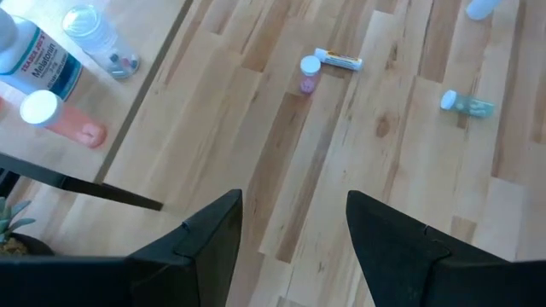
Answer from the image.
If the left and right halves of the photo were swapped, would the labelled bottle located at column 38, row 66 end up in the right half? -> yes
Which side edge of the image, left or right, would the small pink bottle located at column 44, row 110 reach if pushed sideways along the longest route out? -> right
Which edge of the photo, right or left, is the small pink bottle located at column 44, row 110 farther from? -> right
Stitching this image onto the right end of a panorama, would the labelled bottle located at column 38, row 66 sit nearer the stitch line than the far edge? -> yes
